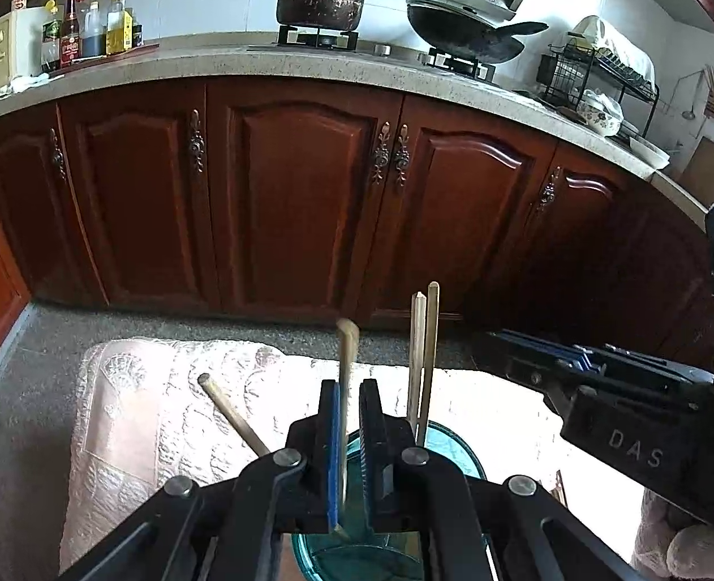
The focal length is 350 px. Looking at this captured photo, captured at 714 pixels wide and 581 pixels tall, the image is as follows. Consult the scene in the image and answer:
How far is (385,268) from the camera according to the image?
917mm

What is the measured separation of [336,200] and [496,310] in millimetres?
624

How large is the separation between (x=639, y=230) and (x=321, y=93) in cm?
95.5

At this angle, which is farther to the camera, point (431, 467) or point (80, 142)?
point (80, 142)

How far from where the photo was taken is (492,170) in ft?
2.423

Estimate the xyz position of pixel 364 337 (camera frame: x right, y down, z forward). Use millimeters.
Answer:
(25, 151, 1118)

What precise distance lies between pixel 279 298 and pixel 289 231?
0.758ft

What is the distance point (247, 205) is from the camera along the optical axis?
2.497 ft

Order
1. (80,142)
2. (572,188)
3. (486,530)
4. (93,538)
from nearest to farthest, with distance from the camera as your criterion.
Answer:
(486,530)
(93,538)
(80,142)
(572,188)

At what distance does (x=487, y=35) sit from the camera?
623mm

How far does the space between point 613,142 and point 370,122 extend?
695 mm

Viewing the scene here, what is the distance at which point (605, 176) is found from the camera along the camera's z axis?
2.435 ft

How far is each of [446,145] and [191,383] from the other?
67.3cm

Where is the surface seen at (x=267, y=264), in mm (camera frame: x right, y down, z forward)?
(-233, -69, 884)

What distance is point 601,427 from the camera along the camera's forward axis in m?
0.076

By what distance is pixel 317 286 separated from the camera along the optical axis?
3.121 feet

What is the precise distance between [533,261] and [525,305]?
182 mm

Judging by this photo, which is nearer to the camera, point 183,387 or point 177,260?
point 183,387

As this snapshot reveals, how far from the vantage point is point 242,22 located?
0.868 metres

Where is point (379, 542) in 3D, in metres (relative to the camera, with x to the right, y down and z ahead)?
(0.015, 0.156, 0.175)

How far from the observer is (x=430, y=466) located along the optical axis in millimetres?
73

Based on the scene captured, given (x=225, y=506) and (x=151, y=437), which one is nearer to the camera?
(x=225, y=506)

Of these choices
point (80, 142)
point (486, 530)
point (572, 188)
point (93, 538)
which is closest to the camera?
point (486, 530)
